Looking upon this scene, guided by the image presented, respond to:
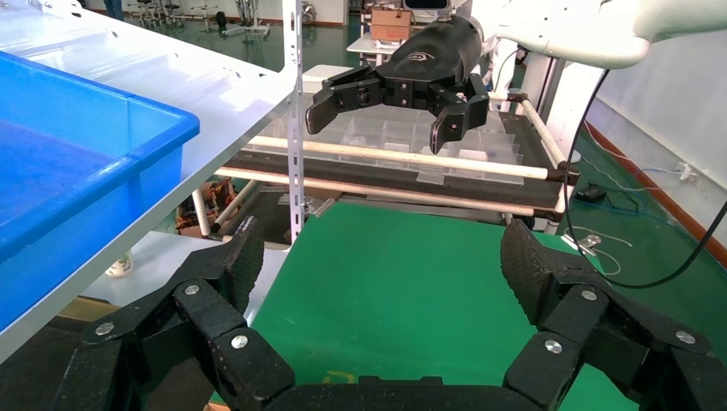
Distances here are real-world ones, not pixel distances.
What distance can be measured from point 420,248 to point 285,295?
10.72 inches

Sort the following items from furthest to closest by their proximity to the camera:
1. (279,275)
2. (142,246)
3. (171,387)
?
1. (142,246)
2. (279,275)
3. (171,387)

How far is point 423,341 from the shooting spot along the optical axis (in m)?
0.554

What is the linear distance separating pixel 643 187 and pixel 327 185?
9.116ft

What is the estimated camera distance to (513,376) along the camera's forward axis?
78 millimetres

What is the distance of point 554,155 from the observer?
39.87 inches

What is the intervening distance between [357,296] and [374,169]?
0.493 metres

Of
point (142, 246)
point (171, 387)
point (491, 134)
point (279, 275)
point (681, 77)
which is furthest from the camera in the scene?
point (681, 77)

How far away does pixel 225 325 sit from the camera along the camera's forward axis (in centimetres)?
9.2

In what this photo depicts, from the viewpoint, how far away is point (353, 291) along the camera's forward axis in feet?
2.056

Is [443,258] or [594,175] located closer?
[443,258]

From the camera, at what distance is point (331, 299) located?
610 mm

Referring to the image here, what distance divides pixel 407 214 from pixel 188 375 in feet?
1.657

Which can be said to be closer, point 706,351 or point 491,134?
point 706,351

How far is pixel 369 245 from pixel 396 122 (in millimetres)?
625

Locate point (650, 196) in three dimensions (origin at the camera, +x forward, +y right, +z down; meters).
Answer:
(2.674, 2.068, -0.099)

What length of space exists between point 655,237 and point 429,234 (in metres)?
2.239

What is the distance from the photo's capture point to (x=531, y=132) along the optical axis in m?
1.211

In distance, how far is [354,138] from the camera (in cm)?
110.4

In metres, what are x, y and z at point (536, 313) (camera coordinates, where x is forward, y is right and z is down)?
(0.126, 0.058, 0.035)

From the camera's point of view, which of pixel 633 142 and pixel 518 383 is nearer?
pixel 518 383

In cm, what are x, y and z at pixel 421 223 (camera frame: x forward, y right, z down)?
(79.4, 12.1, 2.9)

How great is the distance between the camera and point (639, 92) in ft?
9.652
